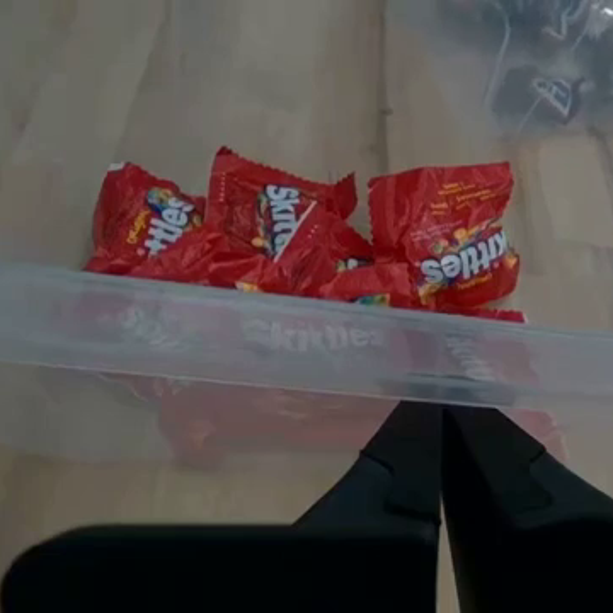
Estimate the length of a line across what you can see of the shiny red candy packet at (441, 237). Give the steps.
Real size: about 5.9 cm
Opposite edges: (375, 242), (504, 233)
Size in the image = sqrt((504 - 375)^2 + (242 - 233)^2) = 129 px
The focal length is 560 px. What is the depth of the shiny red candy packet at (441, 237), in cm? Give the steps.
Depth = focal length * real size / size in the image = 560 * 5.9 / 129 = 25.6 cm
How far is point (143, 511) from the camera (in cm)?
19.7
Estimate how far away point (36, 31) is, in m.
0.309
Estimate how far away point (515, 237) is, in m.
0.297
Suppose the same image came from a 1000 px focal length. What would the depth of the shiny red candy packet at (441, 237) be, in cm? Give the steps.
Depth = focal length * real size / size in the image = 1000 * 5.9 / 129 = 45.7 cm
